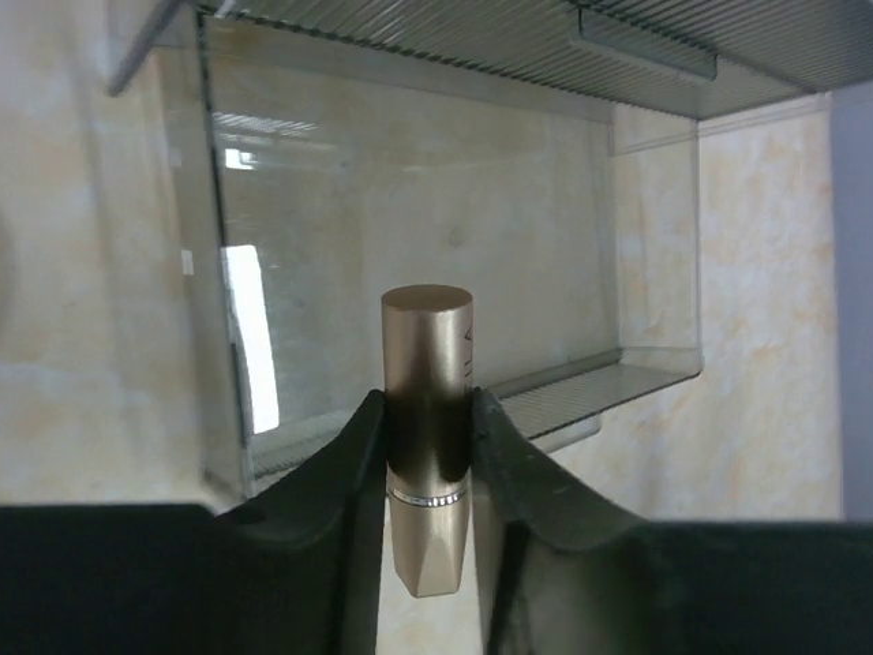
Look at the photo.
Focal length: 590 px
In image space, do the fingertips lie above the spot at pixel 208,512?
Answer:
Yes.
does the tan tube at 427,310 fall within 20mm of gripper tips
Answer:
No.
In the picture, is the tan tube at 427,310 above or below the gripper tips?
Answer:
Above.
